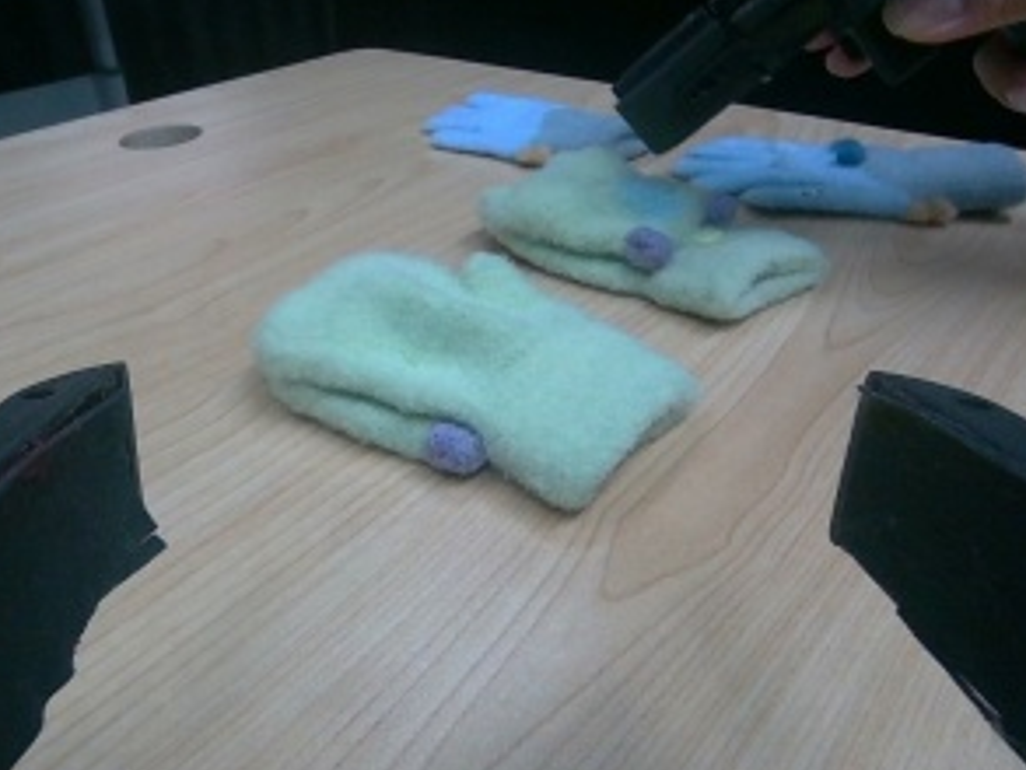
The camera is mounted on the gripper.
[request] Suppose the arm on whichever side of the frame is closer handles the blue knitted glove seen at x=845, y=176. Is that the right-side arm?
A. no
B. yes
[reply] B
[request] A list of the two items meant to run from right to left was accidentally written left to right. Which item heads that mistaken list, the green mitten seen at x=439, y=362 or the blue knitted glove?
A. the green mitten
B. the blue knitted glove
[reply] A
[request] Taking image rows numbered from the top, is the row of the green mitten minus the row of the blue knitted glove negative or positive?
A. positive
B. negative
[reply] A
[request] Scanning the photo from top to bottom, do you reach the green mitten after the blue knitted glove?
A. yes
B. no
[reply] A
